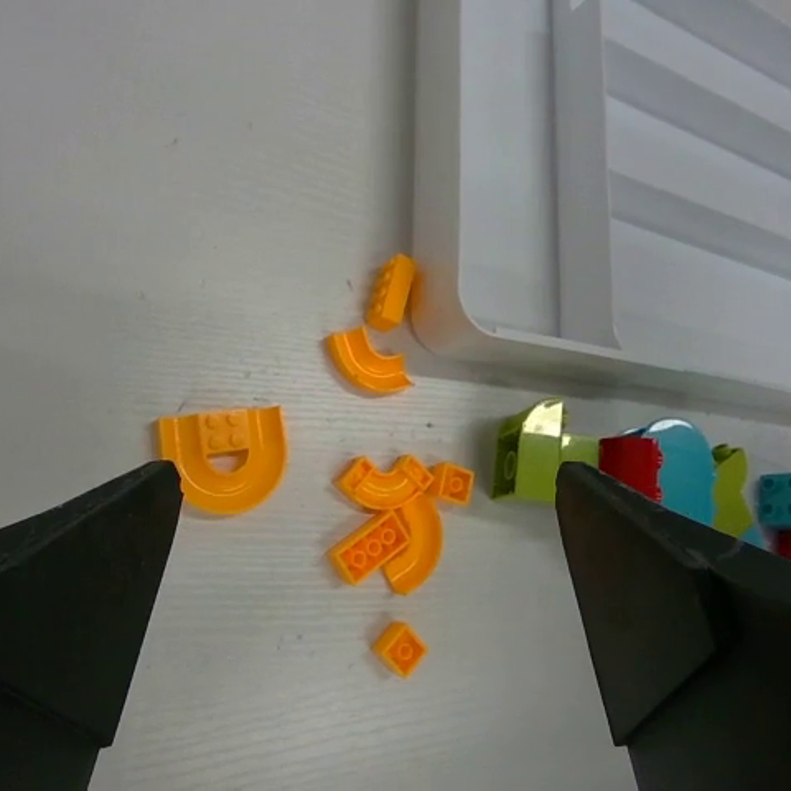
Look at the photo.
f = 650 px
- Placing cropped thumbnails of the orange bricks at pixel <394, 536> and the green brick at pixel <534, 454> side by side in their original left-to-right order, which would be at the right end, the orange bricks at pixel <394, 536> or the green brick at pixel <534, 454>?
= the green brick
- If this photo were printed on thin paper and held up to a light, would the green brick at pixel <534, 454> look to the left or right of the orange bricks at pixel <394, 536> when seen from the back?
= left
